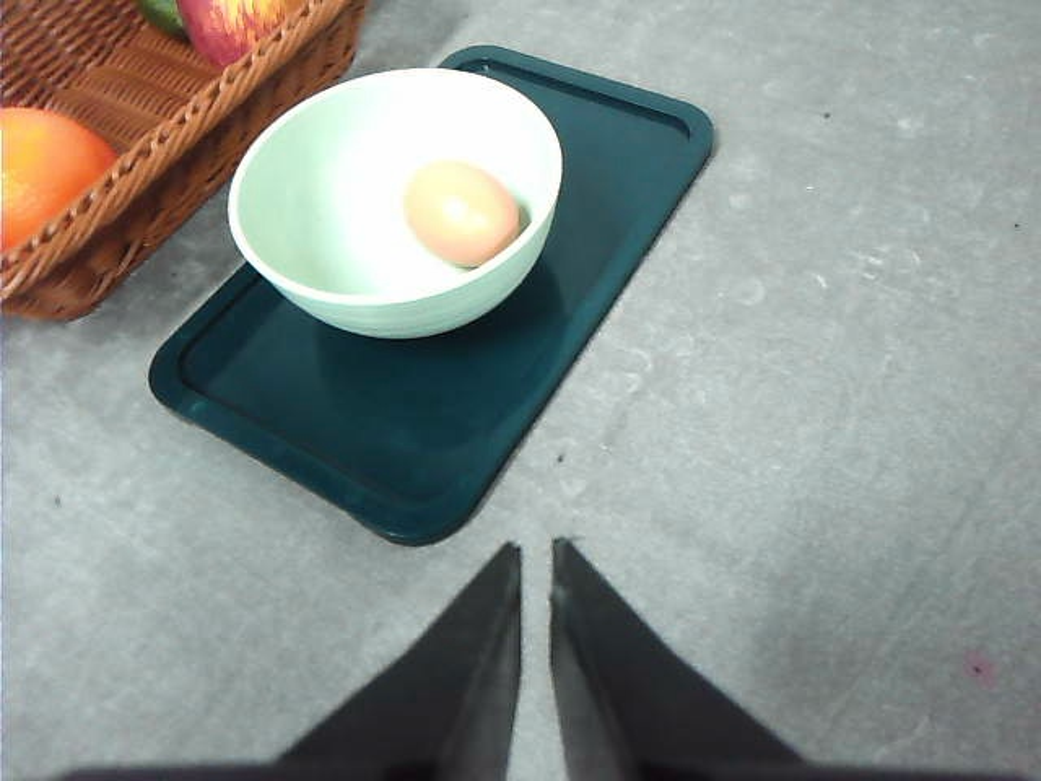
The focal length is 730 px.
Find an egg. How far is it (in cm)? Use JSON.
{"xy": [461, 210], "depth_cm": 30.7}
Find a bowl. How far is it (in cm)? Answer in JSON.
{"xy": [316, 202], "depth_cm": 33.3}
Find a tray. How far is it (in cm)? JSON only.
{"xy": [399, 430], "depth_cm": 30.3}
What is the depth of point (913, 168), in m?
0.362
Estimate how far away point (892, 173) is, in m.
0.361
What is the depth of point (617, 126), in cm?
38.8
